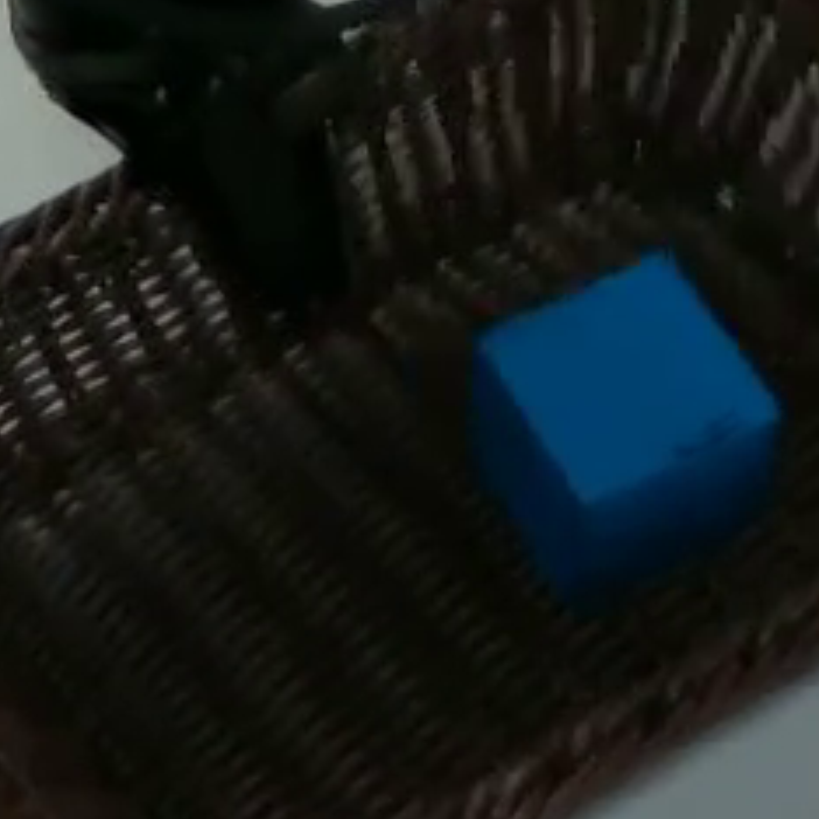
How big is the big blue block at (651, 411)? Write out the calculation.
Real size ~ 6.7 cm
Opposite edges: (493, 491), (747, 364)
Size in pixels = sqrt((747 - 493)**2 + (491 - 364)**2) = 284 px
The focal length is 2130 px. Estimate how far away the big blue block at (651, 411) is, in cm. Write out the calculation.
Depth = focal length * real size / size in pixels = 2130 * 6.7 / 284 = 50.2 cm
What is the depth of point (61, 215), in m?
0.514
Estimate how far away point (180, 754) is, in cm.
49.8
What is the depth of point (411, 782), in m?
0.491
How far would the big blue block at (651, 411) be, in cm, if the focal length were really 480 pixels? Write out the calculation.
Depth = focal length * real size / size in pixels = 480 * 6.7 / 284 = 11.3 cm
